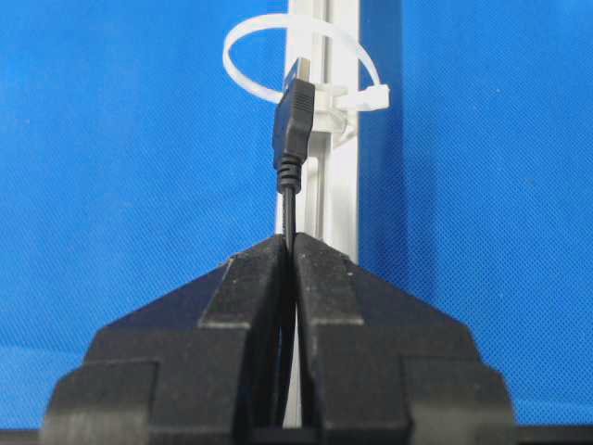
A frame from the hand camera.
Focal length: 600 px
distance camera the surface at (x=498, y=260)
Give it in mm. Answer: 228 mm
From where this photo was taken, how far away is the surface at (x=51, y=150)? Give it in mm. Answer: 250 mm
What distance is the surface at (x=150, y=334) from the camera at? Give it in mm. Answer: 80 mm
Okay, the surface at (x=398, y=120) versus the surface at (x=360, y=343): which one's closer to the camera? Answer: the surface at (x=360, y=343)
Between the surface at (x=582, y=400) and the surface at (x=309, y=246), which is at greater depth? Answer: the surface at (x=582, y=400)
